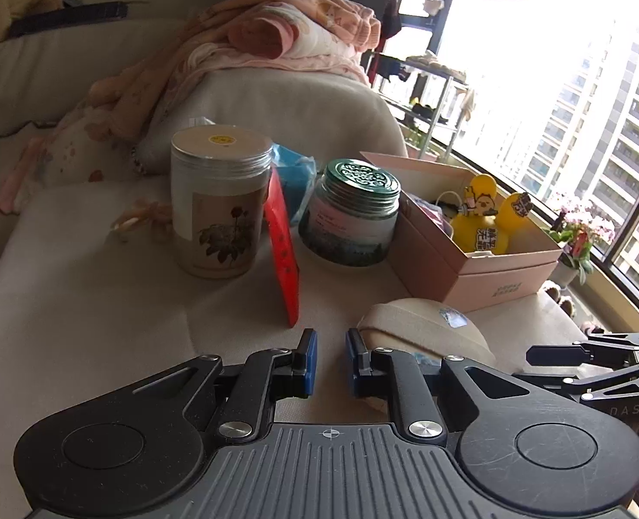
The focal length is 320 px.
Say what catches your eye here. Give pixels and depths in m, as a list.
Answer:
- green-lidded jar (350, 214): 0.245 m
- tall jar (221, 206): 0.204 m
- red packet (283, 253): 0.193 m

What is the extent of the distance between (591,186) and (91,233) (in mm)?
2379

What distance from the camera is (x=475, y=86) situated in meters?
1.870

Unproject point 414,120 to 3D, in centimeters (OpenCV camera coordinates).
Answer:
(74.4, -109.8, 230.4)

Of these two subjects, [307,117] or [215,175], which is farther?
[307,117]

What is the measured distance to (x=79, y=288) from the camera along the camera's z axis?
0.645 feet

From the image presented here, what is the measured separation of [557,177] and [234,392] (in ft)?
7.843

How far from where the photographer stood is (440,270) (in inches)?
9.66

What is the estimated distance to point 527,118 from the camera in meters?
1.771

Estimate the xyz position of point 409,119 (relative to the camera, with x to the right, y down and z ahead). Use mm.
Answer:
(728, -1145, 2393)

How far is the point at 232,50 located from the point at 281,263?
0.970 feet

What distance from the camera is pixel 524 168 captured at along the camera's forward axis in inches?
75.00

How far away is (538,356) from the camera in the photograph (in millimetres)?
220

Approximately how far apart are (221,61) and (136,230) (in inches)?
8.28

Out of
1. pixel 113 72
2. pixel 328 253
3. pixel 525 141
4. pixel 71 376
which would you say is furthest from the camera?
pixel 525 141

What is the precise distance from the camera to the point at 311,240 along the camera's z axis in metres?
0.269

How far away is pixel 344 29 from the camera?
15.14 inches

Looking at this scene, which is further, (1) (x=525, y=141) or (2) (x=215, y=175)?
(1) (x=525, y=141)
